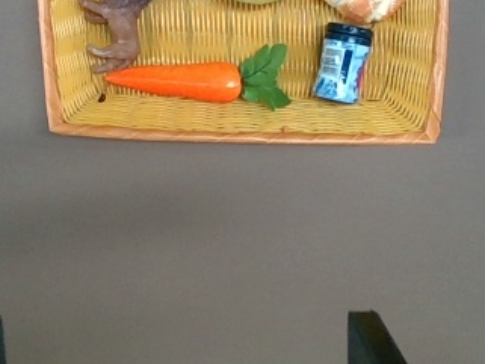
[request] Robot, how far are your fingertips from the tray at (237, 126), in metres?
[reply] The tray at (237, 126) is located 0.436 metres from the end effector's fingertips.
